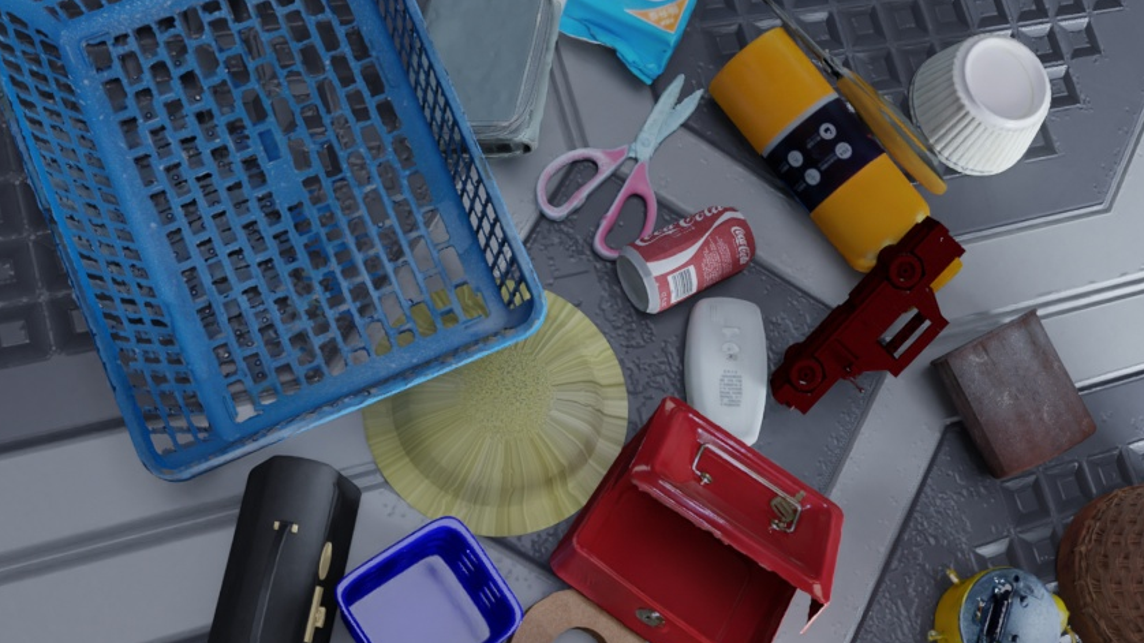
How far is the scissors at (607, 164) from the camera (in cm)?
95.1
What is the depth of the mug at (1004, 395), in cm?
97.0
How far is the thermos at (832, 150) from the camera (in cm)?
96.8
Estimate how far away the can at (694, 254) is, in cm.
92.2
